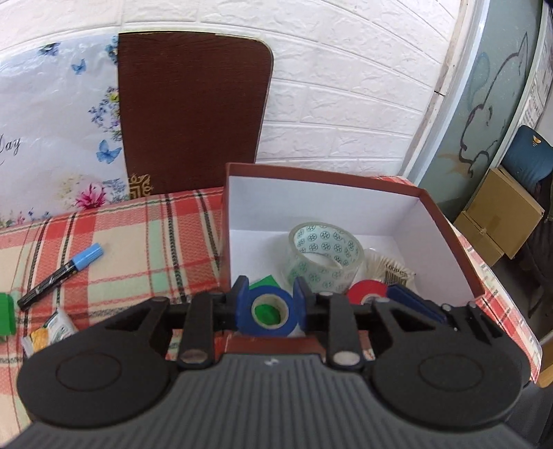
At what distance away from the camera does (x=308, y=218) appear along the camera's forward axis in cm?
33.8

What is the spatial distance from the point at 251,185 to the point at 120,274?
184 millimetres

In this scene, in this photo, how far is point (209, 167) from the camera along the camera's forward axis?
0.388 meters

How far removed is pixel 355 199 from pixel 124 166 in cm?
32.0

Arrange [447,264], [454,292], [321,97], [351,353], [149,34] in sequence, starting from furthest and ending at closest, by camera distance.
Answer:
1. [321,97]
2. [447,264]
3. [454,292]
4. [149,34]
5. [351,353]

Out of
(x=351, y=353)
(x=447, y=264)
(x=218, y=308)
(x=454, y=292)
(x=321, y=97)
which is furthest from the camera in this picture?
(x=321, y=97)

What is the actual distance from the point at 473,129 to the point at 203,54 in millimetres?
949

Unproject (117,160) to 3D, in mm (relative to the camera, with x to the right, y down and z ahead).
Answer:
(-210, -87, 307)

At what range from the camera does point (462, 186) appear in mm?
982

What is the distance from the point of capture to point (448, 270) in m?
0.271

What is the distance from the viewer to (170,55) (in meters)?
0.250

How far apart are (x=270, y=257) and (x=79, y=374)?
282mm

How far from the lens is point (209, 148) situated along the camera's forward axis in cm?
36.6

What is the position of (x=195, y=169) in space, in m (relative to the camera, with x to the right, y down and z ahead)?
(-0.113, -0.082, 0.378)

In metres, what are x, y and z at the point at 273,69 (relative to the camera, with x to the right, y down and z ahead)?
(0.007, -0.231, 0.340)

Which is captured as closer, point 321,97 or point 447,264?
point 447,264

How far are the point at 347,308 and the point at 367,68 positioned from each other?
0.478 meters

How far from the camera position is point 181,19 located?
0.769ft

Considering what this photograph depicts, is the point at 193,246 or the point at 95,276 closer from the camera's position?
the point at 95,276

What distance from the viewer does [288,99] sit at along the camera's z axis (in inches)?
15.29

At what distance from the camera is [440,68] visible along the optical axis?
1.502 ft

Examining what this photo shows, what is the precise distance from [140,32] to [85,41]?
0.229 feet
